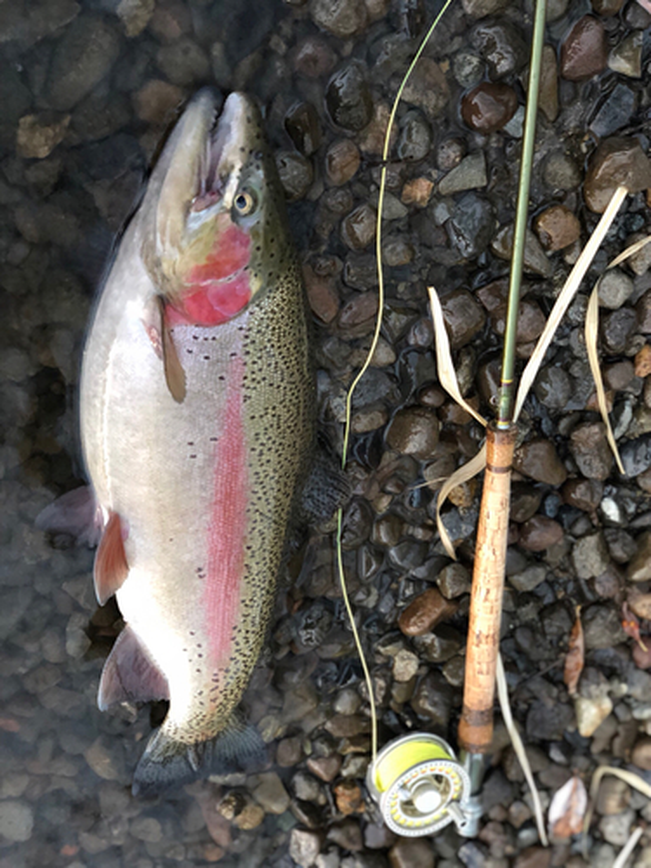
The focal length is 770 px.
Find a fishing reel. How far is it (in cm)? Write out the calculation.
Pixel: (422, 787)
Edges: (377, 756), (476, 825)
Span in pixels = √((476 − 377)² + (825 − 756)²) = 121 px
Physical span ≈ 9.9 cm
Distance = focal length × physical span ÷ span in pixels = 770 × 9.9 ÷ 121 = 63.0 cm
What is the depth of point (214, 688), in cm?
53.1
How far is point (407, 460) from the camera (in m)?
0.591
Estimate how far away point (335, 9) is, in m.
0.472
